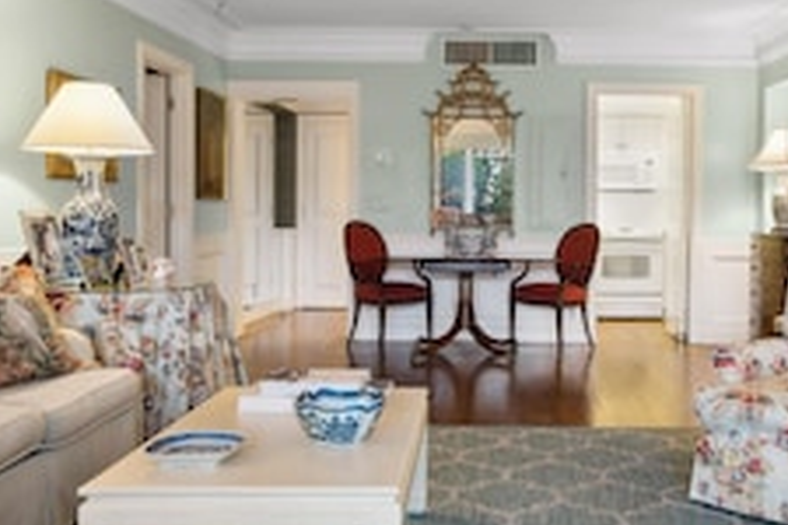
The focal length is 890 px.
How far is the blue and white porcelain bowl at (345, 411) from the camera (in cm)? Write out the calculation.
Opposite edges: (294, 409), (383, 409)
Actual size ≈ 23.7 cm
Apparent size = 383 − 294 = 89 px
Distance from the camera = focal length × actual size ÷ apparent size = 890 × 23.7 ÷ 89 = 237.0 cm
